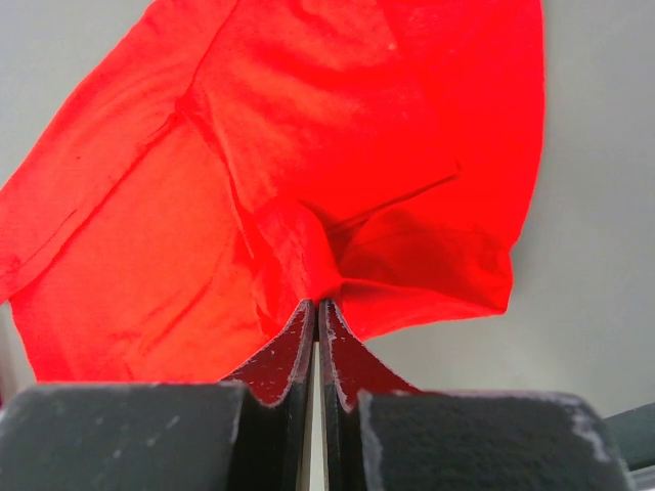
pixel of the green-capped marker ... not in the image
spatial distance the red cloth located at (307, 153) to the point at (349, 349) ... 0.212 metres
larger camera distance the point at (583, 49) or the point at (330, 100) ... the point at (330, 100)
